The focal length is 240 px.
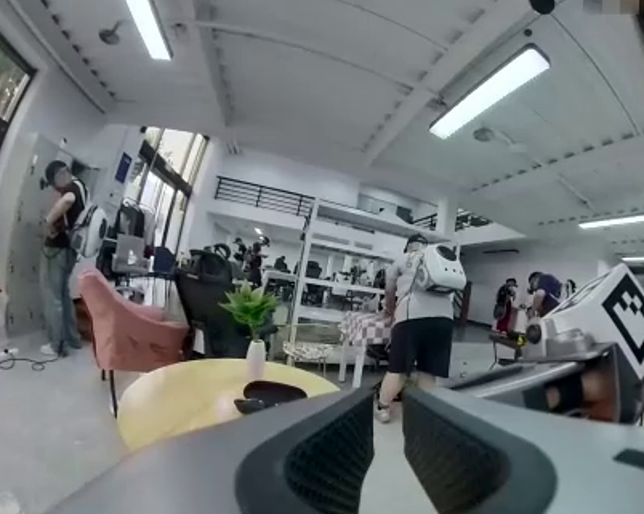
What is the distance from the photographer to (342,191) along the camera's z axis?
318.24 inches

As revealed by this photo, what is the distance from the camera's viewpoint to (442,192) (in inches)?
135.66

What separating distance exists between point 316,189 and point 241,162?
2.814 metres

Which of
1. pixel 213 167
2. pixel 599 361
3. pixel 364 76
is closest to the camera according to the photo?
pixel 599 361

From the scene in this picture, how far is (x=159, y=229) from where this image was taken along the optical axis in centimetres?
593.6

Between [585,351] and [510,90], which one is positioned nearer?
[585,351]

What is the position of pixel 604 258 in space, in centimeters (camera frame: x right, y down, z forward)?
(573.4, -7.0, 287.7)

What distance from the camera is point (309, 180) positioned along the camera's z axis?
322.24 inches

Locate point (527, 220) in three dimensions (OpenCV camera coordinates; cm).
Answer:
(397.1, -80.7, 364.1)

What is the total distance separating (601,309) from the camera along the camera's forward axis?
0.283 ft

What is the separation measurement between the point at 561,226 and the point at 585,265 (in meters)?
1.120

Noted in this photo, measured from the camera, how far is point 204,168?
742.6 cm

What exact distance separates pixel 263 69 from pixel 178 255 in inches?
249.96

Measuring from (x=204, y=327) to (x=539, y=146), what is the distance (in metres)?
3.612

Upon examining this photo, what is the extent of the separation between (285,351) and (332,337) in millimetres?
1278

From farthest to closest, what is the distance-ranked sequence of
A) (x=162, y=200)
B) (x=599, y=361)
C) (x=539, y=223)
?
(x=162, y=200)
(x=539, y=223)
(x=599, y=361)

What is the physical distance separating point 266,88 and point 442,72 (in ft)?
5.961

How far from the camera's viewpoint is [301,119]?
2883 mm

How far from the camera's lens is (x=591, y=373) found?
0.084 meters

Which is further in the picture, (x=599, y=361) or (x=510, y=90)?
(x=510, y=90)

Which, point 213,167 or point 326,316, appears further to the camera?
point 213,167

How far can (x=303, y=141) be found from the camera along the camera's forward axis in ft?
10.542

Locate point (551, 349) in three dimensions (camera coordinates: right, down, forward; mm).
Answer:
(168, 70, 121)
